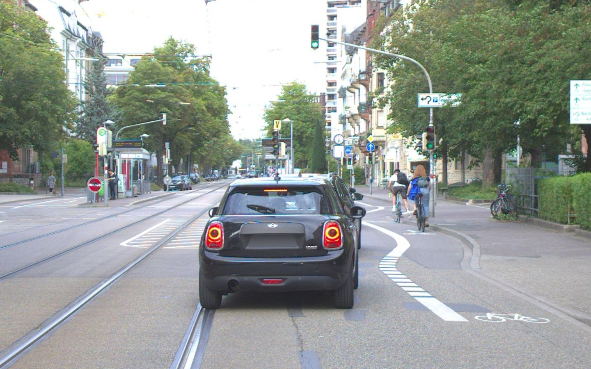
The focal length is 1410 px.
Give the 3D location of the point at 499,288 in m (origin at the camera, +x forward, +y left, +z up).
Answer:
(18.76, -2.71, -1.38)

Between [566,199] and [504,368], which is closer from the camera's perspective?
[504,368]

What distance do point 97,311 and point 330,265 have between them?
267 centimetres

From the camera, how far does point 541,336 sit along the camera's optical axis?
13.6 m

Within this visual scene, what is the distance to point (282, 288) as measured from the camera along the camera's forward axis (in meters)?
14.9

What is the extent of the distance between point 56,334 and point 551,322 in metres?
5.15

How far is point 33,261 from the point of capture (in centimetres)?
2396

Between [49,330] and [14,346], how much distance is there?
1.45 metres

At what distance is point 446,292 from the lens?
1798 cm

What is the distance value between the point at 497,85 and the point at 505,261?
414 inches

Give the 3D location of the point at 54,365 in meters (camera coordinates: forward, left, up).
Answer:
(11.00, 1.89, -1.41)

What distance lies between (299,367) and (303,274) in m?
3.82

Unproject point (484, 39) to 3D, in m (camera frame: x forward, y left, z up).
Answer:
(34.81, -4.66, 3.55)

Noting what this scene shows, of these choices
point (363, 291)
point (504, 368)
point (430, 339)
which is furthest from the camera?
point (363, 291)

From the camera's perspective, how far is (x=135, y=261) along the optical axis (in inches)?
945

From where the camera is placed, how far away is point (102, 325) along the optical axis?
13910mm

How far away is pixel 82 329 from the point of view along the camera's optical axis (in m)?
13.5

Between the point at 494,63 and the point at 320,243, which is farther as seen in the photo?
the point at 494,63

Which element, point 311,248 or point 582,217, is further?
point 582,217

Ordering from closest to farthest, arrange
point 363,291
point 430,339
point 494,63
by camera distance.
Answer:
point 430,339
point 363,291
point 494,63

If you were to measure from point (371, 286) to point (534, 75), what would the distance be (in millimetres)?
15610

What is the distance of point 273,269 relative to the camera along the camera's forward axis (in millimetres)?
14745

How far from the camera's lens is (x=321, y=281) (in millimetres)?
14795
